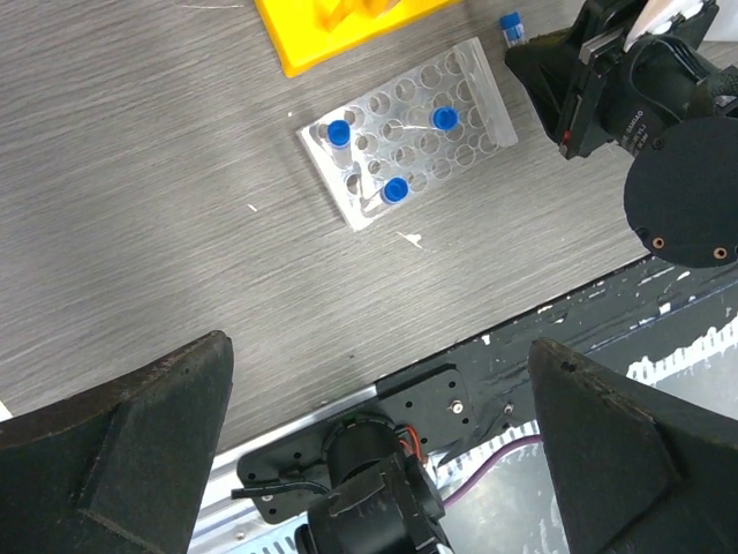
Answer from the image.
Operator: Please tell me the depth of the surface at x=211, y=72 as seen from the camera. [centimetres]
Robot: Around 32.6 cm.
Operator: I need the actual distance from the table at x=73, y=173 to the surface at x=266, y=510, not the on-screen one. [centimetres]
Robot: Around 29.9 cm.
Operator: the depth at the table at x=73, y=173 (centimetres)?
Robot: Around 32.8 cm.
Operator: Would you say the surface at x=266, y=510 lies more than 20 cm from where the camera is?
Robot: Yep.
